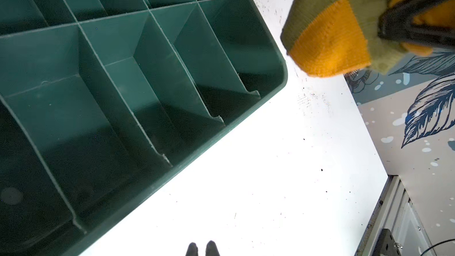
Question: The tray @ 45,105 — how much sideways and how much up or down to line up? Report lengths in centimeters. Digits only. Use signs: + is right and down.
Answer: -13.5, -3.6

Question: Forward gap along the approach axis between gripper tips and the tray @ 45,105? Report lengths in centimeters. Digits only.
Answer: 10.5

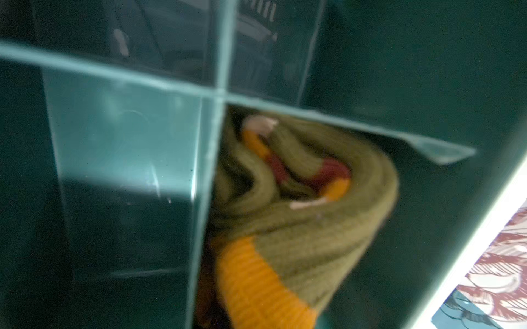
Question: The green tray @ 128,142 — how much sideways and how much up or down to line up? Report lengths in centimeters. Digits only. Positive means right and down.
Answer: -6.3, -5.5

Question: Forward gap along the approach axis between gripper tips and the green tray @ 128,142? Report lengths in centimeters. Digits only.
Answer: 2.3

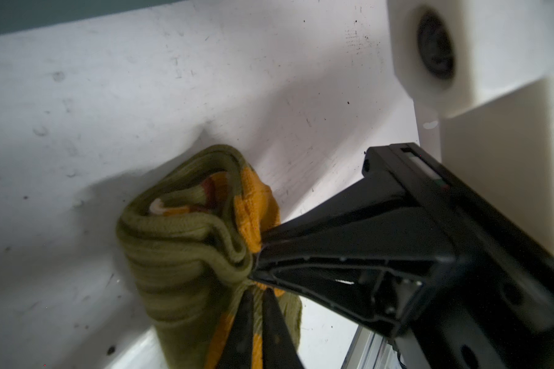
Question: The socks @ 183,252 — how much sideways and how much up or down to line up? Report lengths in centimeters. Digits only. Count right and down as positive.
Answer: -2.7, -3.0

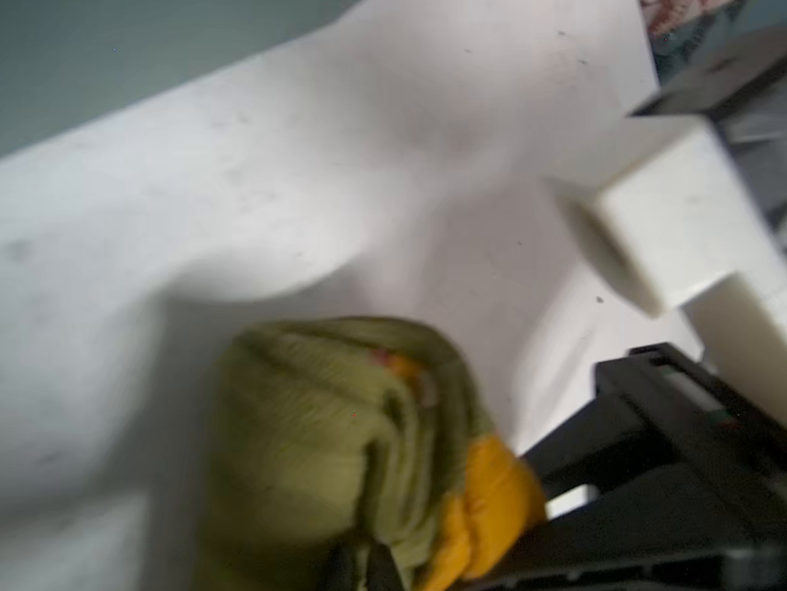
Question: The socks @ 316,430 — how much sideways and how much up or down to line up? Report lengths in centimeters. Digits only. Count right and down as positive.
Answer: -0.7, -3.0

